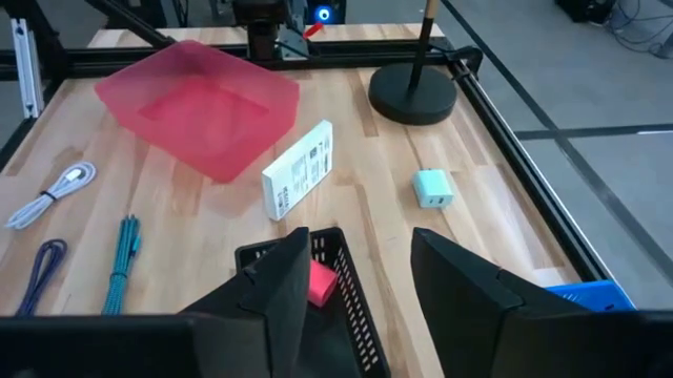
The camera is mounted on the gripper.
To drag a selection box from the center of the pink plug at (323, 276) to the center of the mint-green cube at (433, 190) in top-origin pixel coordinates, would the y displacement be negative or positive? negative
Would pushing the mint-green cube at (433, 190) to the left, as seen from the camera, move it toward the pink plug at (323, 276)? yes
Is the mint-green cube at (433, 190)'s pixel column index in the image higher than the pink plug at (323, 276)'s? yes
With y pointing up, when moving the mouse from the mint-green cube at (433, 190) to the pink plug at (323, 276), is the vertical offset negative or positive? negative
